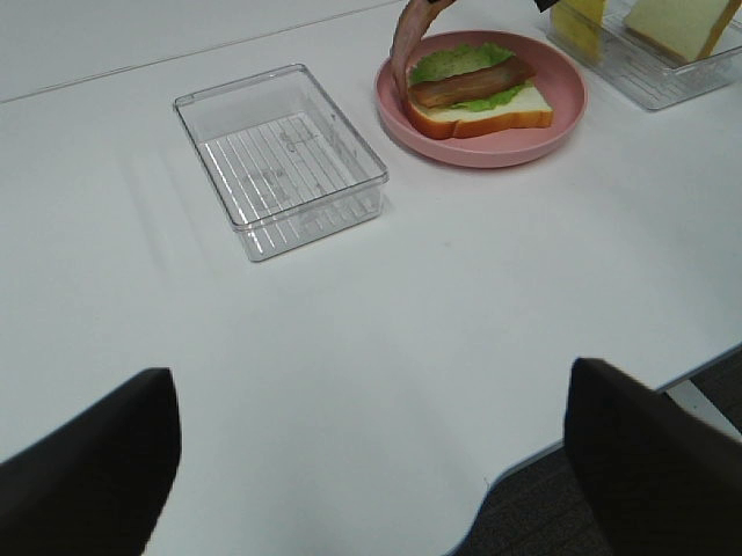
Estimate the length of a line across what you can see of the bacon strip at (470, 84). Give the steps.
True size ≈ 12.8 cm
Edge pixels: (415, 100), (532, 67)
Size in the image = √((532 - 415)² + (100 - 67)²) = 122 px
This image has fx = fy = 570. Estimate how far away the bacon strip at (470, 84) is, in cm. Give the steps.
Depth = focal length · true size / size in the image = 570 · 12.8 / 122 = 59.8 cm
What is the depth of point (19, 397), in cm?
39.1
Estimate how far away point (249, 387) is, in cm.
39.3
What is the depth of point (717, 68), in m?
0.59
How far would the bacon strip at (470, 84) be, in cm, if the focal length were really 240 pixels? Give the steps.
Depth = focal length · true size / size in the image = 240 · 12.8 / 122 = 25.2 cm
